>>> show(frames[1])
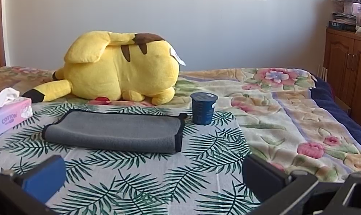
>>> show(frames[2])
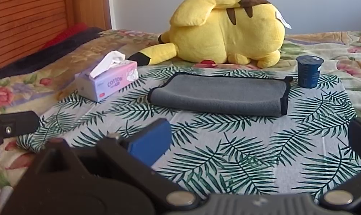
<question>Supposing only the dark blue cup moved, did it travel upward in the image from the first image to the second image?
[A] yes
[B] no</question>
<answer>[A]</answer>
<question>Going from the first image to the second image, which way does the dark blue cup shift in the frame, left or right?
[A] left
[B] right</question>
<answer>[B]</answer>
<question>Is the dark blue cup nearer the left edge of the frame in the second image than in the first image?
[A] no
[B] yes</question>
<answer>[A]</answer>
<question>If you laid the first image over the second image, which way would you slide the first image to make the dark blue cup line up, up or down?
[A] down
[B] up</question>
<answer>[B]</answer>
